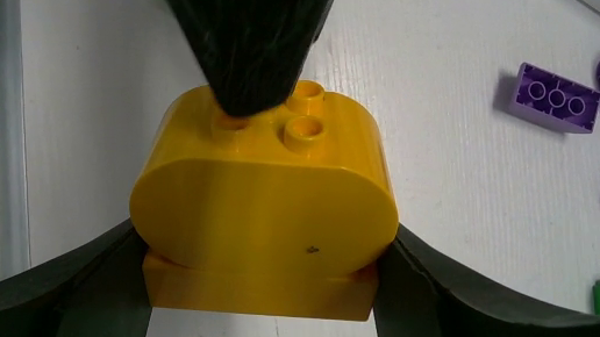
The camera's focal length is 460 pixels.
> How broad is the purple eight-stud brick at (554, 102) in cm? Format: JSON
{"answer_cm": 3.7}
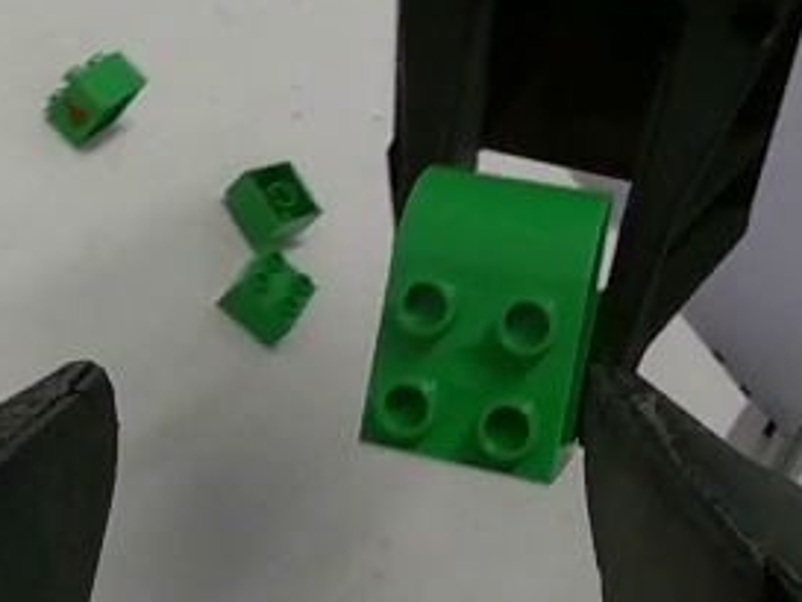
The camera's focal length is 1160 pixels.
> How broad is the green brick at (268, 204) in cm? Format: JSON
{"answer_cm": 3.8}
